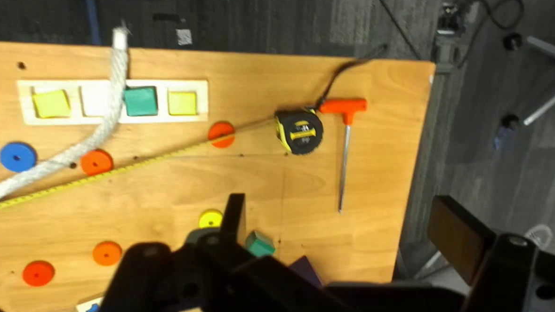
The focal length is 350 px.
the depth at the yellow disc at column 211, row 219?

0.514 m

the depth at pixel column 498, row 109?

1.652 m

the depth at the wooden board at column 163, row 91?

0.441 m

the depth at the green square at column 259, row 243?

0.531 m

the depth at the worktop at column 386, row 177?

0.578 m

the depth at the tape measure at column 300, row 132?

0.476 m

